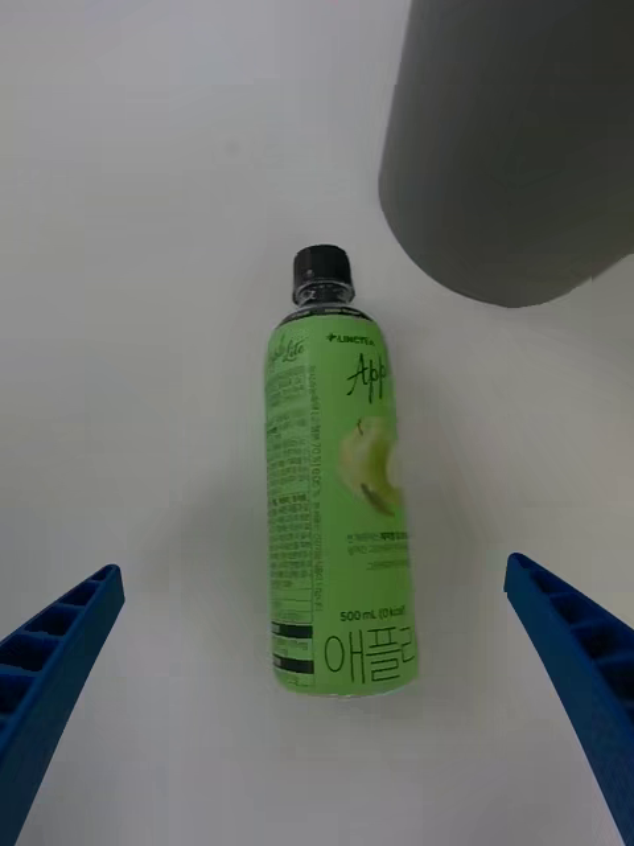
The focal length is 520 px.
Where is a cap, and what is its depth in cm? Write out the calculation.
Pixel: (322, 262)
Edge pixels: (293, 274), (351, 270)
Size in the image = sqrt((351 - 293)^2 + (274 - 270)^2) = 58 px
Real size: about 3.0 cm
Depth = focal length * real size / size in the image = 520 * 3.0 / 58 = 26.9 cm
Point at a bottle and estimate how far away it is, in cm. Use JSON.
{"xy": [337, 536], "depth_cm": 21.0}
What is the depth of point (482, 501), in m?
0.287
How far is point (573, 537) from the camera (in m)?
0.288
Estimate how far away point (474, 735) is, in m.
0.256
